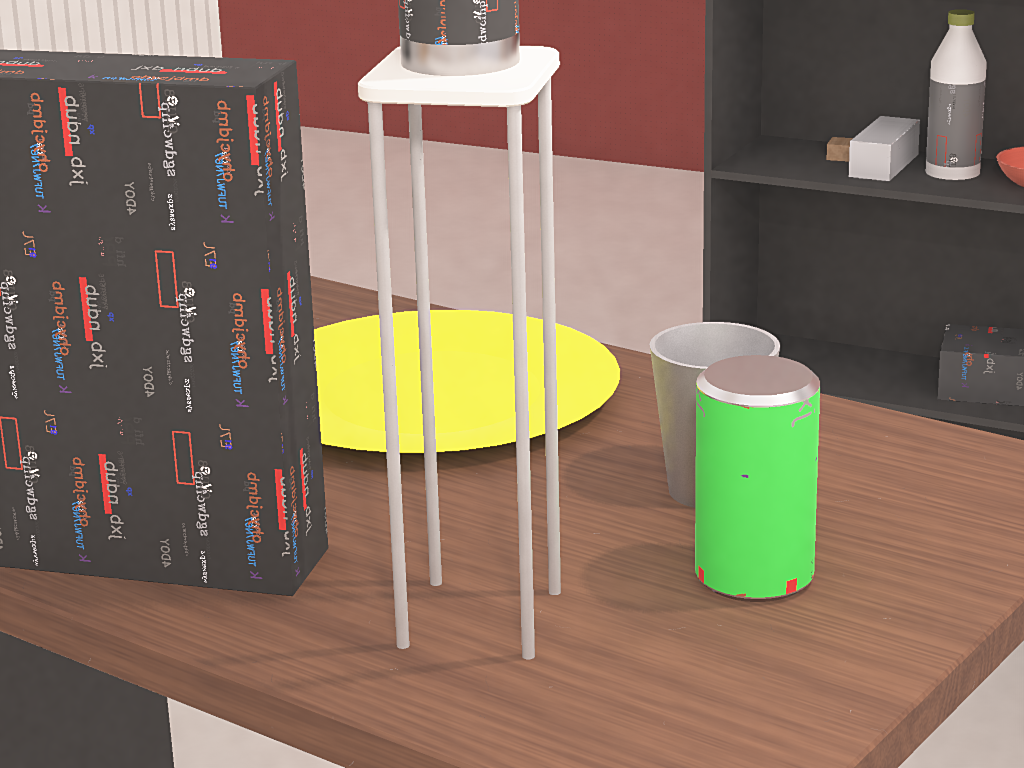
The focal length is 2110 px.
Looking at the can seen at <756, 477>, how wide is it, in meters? 0.06
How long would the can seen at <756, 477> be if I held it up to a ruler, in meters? 0.13
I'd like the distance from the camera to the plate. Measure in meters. 1.45
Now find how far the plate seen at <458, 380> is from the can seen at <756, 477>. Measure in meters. 0.37
